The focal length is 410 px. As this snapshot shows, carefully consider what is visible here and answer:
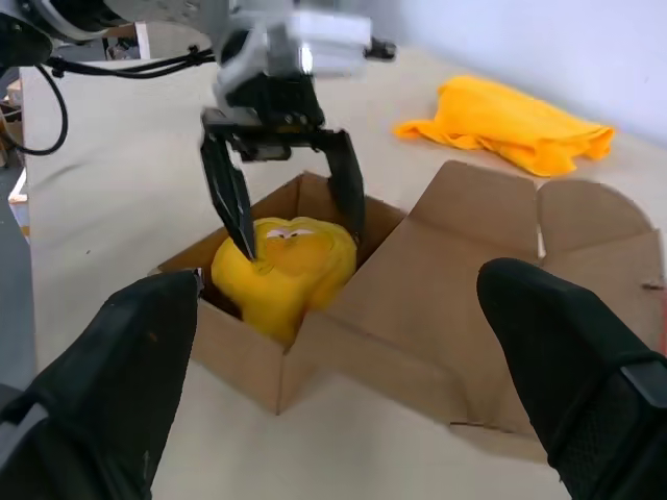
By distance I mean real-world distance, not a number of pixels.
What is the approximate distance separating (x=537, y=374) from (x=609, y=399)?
0.016 metres

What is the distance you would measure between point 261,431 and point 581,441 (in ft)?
0.575

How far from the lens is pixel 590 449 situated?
0.207ft

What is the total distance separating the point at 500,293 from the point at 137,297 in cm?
7.5

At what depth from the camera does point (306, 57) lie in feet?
0.544

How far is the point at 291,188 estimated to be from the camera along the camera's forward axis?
276mm

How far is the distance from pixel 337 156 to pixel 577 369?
0.200 metres

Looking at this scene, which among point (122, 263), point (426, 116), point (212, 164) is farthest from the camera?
point (426, 116)

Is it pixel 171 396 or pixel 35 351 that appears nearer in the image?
pixel 171 396

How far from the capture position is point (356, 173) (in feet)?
0.816

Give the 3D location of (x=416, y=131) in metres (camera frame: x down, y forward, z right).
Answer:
(-0.151, 0.535, 0.115)

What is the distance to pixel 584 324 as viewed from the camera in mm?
66

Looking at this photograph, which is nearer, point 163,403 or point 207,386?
point 163,403

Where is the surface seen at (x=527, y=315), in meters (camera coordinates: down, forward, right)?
(0.013, 0.080, 0.039)

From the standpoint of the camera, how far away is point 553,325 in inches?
2.79

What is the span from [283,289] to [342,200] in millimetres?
74

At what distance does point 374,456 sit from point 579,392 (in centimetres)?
15.5

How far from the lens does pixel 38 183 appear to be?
38.2 cm

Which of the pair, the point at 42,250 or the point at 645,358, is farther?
the point at 42,250

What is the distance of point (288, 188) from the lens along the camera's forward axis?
27.4 cm

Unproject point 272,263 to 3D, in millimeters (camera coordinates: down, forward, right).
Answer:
(8, 216, -29)

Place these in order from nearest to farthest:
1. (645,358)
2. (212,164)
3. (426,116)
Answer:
(645,358) → (212,164) → (426,116)

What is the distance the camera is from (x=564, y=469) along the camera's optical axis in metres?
0.069
